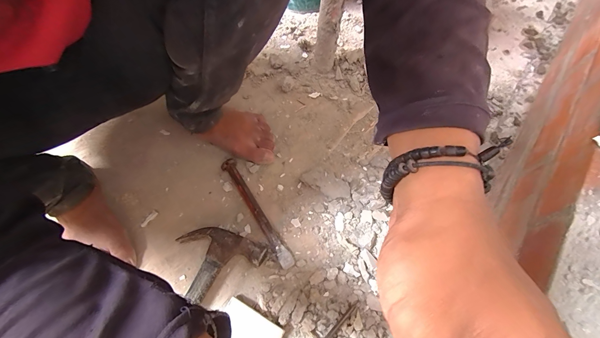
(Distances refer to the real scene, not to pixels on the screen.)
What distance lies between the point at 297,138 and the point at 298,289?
264 mm

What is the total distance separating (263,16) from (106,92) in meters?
0.24

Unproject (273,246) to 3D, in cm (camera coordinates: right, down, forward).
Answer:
(-3.9, 11.5, 39.6)

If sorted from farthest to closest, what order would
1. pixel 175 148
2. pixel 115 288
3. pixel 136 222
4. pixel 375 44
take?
pixel 175 148 > pixel 136 222 > pixel 375 44 > pixel 115 288

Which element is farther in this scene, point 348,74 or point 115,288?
point 348,74

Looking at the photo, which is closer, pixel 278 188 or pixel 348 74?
pixel 278 188

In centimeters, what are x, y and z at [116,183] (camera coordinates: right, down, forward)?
(-32.1, 2.6, 46.5)

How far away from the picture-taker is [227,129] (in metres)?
0.47

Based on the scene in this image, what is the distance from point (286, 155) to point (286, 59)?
0.851 ft

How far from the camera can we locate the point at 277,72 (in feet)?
1.95

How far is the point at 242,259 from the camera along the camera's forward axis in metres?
0.40

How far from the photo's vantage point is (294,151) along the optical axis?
49.4 cm

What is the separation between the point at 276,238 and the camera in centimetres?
40.1

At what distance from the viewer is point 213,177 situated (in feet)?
1.53

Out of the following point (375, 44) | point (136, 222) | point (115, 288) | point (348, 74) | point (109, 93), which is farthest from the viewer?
point (348, 74)

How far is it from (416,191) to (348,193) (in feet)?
1.01

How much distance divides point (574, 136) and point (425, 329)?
1.176ft

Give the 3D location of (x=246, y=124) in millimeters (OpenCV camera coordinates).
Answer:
(-98, -82, 490)

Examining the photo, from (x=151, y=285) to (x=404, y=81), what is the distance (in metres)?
0.21

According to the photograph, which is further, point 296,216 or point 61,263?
point 296,216

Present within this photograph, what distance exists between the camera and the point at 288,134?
513 millimetres

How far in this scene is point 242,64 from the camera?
310 mm

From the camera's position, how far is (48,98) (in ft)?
0.99
